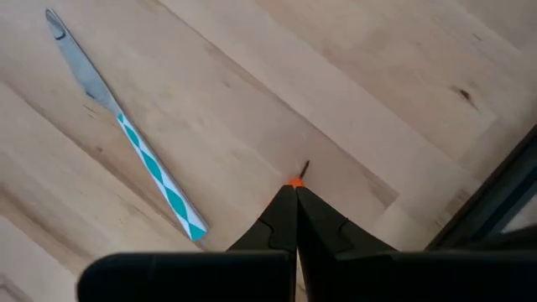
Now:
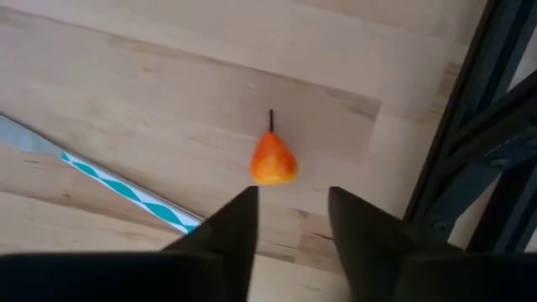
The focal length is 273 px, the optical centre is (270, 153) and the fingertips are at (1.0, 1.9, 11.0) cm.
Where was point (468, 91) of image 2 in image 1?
[470, 218]
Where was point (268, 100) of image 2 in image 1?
[309, 152]
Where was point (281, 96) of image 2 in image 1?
[322, 155]
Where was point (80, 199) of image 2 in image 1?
[108, 157]
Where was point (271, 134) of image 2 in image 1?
[299, 180]
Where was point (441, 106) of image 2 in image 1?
[444, 221]
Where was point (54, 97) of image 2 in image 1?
[140, 69]
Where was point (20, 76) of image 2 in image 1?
[123, 41]
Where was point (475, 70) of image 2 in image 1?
[481, 205]
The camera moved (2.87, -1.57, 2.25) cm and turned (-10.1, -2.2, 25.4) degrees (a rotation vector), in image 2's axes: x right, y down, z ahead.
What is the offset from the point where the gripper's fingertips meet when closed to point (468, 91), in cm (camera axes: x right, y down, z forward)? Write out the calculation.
In image 1: (470, 218)
Lens distortion: small
With the camera's turn undone = (470, 218) rotated by (10.1, 2.2, -25.4) degrees = (485, 75)
Shift in x = 485 − 468 = 17 px
Pixels from centre = 485 − 270 = 215 px
Depth = (focal length × move right − pixels from centre × move ahead) ÷ shift = (273 × 2.87 − 215 × 2.25) ÷ 17 = (783.51 − 483.75) ÷ 17 = 299.76 ÷ 17 = 17.6 cm
Right of the camera ≈ 12.9 cm
Down from the camera ≈ -4.1 cm
Offset = (right, down, depth) − fingertips = (12.9, -4.1, 17.6) − (1.0, 1.9, 11.0) = (11.9, -6.0, 6.6) cm
Between the fingers? no
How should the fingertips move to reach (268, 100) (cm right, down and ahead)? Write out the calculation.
In image 1: (309, 152)
Lens distortion: small
With the camera's turn undone = (309, 152) rotated by (10.1, 2.2, -25.4) degrees = (305, 85)
Shift in x = 305 − 268 = 37 px
Pixels from centre = 305 − 270 = 35 px
Depth = (focal length × move right − pixels from centre × move ahead) ÷ shift = (273 × 2.87 − 35 × 2.25) ÷ 37 = (783.51 − 78.75) ÷ 37 = 704.76 ÷ 37 = 19.0 cm
Right of the camera = (x − centre x) × depth ÷ focal length = (268 − 270) × 19.0 ÷ 273 = -0.1 cm
Down from the camera = (y − centre y) × depth ÷ focal length = (100 − 153) × 19.0 ÷ 273 = -3.7 cm
Offset = (right, down, depth) − fingertips = (-0.1, -3.7, 19.0) − (1.0, 1.9, 11.0) = (-1.1, -5.6, 8.0) cm
Between the fingers? no
